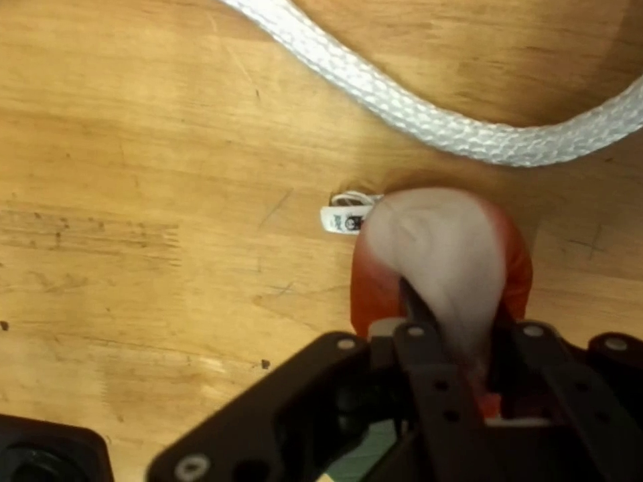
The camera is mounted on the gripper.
Query: Looking at this photo, what's the depth of the surface at (453, 32)? Report lengths in cm. Roughly is fine. Digits only.
Result: 16
Query: Does the surface at (402, 154) or the surface at (516, 460) sit farther from the camera?
Result: surface at (402, 154)
Query: Looking at this photo, would you say the surface at (75, 223) is nearer to the camera than the surface at (488, 185)?
Result: No.
Query: Please determine whether the surface at (458, 290) is closer to the camera than the surface at (157, 447).
Result: Yes.
Query: Any idea how far the surface at (458, 290) is from the surface at (402, 154)? Report lengths in cm. Roughly is fine. Digits only.
Result: 6
